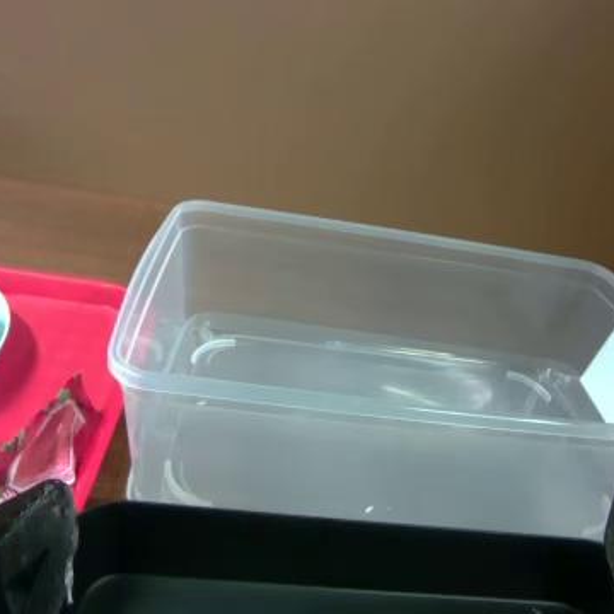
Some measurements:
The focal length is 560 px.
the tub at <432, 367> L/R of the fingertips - right
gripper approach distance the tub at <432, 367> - 0.296 m
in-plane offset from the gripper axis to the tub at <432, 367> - 0.068 m right and 0.149 m down
